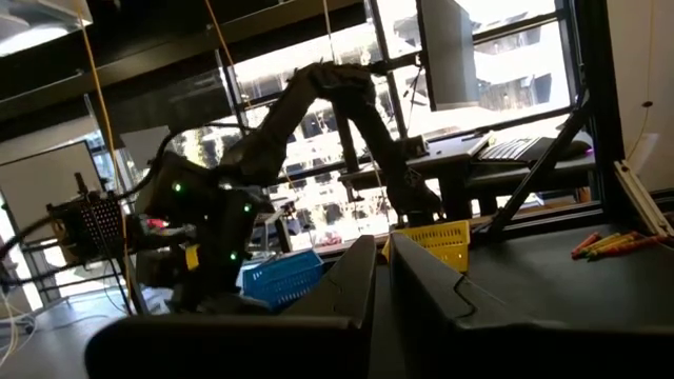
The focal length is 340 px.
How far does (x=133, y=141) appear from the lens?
328.5 centimetres

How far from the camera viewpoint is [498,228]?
0.685 metres

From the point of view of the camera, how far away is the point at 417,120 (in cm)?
305.7

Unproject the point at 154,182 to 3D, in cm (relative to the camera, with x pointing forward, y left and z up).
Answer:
(35.7, 19.6, 1.1)

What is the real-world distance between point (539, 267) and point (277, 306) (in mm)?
451

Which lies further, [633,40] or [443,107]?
[633,40]

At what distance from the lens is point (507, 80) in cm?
295.2

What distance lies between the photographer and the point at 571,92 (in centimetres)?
289.6

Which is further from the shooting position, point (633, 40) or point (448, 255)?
point (633, 40)

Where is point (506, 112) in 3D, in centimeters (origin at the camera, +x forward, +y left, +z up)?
(299.6, -146.6, 71.4)

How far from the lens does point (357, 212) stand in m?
3.294

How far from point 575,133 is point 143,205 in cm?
71.2

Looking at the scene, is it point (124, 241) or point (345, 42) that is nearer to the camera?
point (124, 241)

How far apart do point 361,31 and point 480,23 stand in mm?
1018

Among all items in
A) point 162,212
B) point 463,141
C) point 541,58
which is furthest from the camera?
point 541,58

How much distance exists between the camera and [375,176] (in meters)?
1.153

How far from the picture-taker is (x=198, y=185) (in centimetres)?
37.8

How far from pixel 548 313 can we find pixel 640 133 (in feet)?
9.673

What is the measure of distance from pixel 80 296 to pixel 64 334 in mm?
430

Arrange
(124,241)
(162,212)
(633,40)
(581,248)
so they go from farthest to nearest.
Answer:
(633,40) → (124,241) → (581,248) → (162,212)

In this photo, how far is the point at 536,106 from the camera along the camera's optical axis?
2960mm

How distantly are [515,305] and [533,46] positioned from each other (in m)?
3.127

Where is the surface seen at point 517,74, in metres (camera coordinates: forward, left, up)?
(2.932, -1.539, 1.029)
